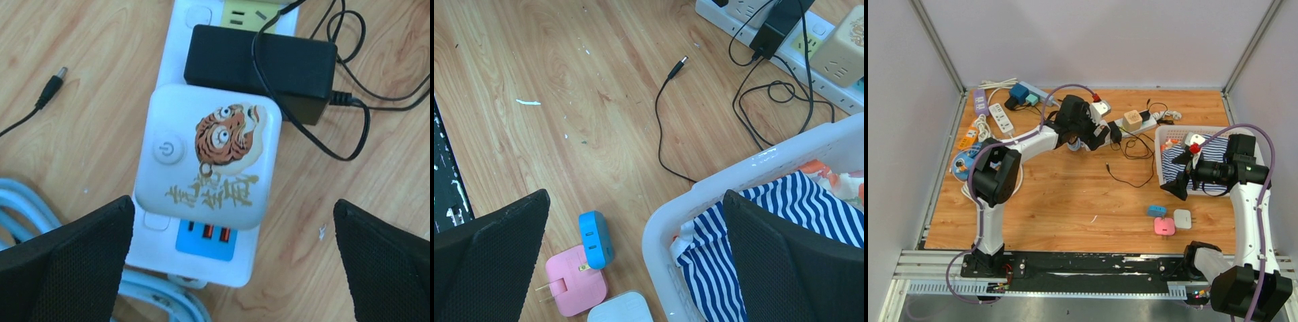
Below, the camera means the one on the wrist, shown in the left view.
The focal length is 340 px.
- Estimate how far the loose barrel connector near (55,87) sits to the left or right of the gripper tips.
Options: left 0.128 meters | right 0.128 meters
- left 0.128 meters
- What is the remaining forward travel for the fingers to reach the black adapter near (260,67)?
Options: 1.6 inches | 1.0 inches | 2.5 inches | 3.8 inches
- 1.6 inches
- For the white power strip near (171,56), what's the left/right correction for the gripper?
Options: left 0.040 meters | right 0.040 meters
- left 0.040 meters
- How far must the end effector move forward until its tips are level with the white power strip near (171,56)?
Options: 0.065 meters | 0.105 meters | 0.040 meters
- 0.105 meters
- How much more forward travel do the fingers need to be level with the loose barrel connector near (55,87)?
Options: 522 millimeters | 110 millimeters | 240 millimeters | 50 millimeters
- 110 millimeters
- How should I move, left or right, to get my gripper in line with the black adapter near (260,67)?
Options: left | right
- right
